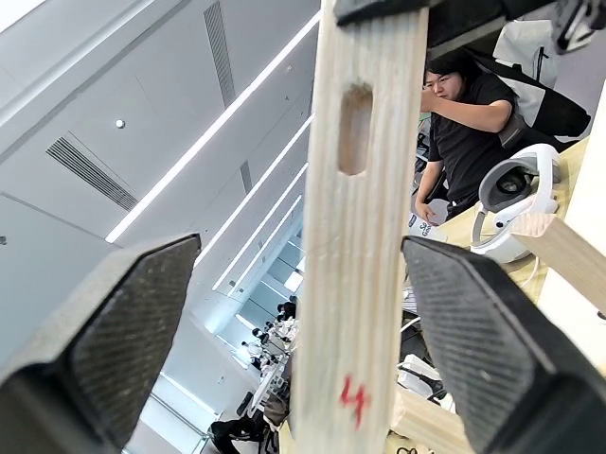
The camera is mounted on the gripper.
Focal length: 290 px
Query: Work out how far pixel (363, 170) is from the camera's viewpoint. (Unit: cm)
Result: Around 10.8 cm.
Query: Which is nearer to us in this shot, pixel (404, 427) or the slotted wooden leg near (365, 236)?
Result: The nearer one is the slotted wooden leg near (365, 236).
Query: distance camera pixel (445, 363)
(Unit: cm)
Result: Pixel (445, 363) sits about 7.1 cm away.
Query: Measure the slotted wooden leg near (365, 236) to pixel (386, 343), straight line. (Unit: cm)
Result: approx 3.8 cm
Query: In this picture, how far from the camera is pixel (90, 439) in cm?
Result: It's about 6.0 cm away.
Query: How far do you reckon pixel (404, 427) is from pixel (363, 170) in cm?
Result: It comes to 19.9 cm.
